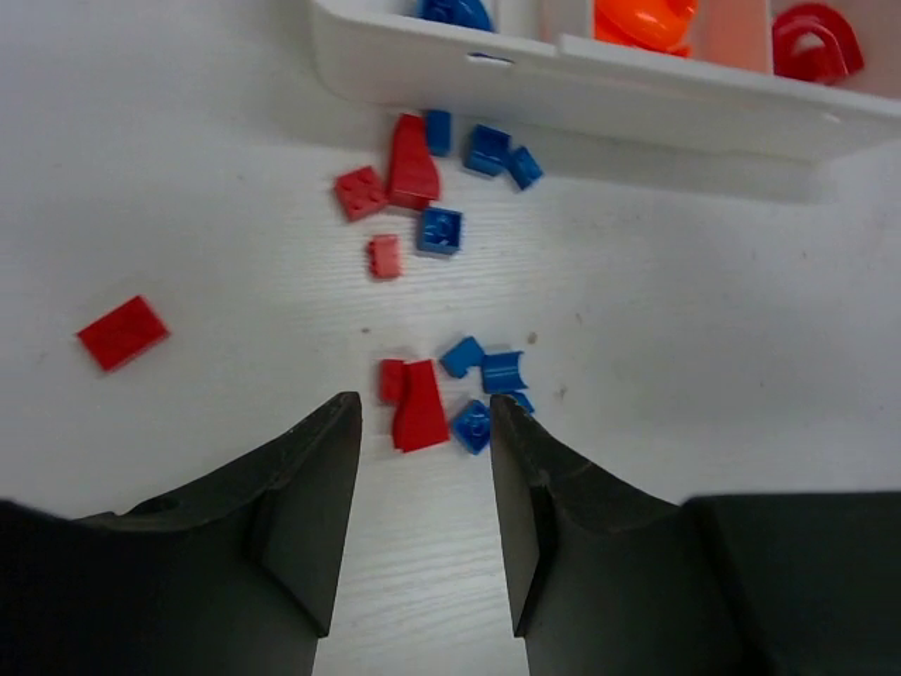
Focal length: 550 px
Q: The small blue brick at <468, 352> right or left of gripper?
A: right
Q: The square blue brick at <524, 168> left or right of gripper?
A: right
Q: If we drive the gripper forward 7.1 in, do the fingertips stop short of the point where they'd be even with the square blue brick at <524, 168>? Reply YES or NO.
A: NO
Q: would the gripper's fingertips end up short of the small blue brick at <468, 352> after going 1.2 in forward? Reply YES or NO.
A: YES
